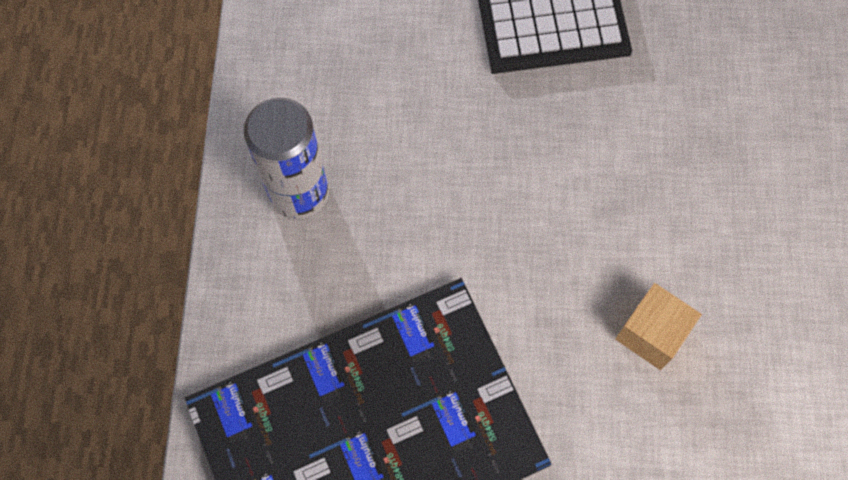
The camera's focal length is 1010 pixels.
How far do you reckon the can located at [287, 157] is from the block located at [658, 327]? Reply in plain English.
A straight line from the can located at [287, 157] to the block located at [658, 327] would be 12.6 inches long.
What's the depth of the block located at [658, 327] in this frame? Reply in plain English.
From the viewpoint of this photo, the block located at [658, 327] is 31.5 inches away.
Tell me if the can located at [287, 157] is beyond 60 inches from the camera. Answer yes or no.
No
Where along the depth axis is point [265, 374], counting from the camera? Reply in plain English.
Along the camera's viewing axis, point [265, 374] is 32.2 inches out.
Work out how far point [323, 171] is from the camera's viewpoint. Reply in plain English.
Point [323, 171] is at a depth of 33.0 inches.
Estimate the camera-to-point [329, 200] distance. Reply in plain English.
From the lens, point [329, 200] is about 34.9 inches away.
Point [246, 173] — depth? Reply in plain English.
Point [246, 173] has a depth from the camera of 35.3 inches.
